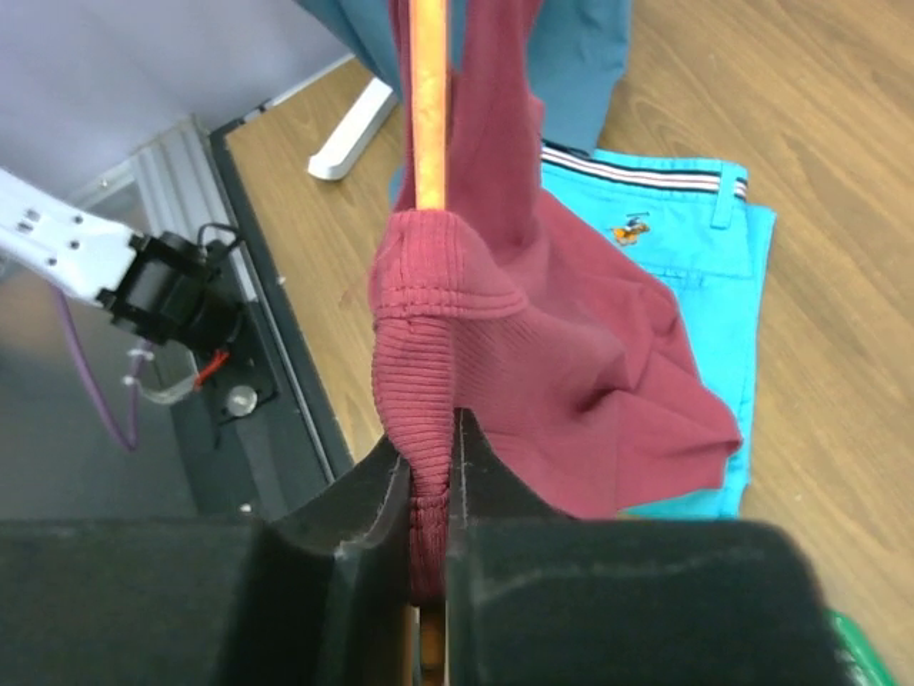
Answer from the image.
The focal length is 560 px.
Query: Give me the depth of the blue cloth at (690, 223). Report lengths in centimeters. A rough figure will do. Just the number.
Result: 45
